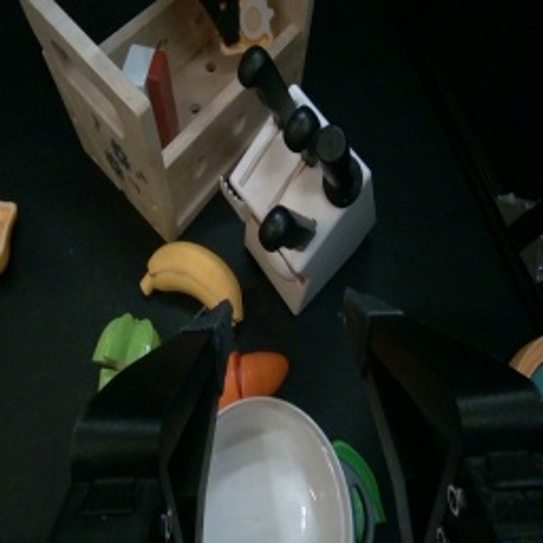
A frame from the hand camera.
How far is it from the surface at (30, 255) over to the white bowl near (266, 478), in mm? Number only.
251
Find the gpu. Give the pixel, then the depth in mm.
not in view
Find a knife block. Give the pixel, then the depth in mm.
(308, 202), 209 mm
